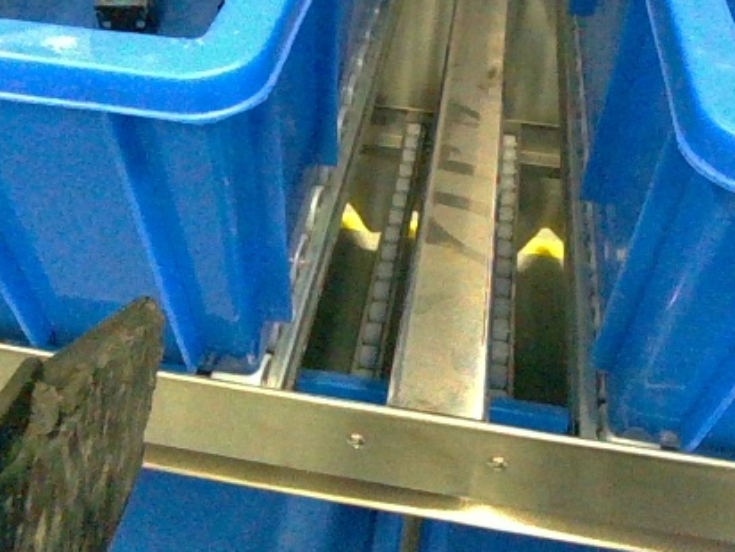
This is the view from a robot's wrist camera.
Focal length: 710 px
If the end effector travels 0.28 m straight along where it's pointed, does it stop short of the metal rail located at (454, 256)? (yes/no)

No.

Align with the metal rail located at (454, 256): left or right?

Right.

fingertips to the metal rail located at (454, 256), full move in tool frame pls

0.021 m right, 0.126 m down, 0.190 m forward.

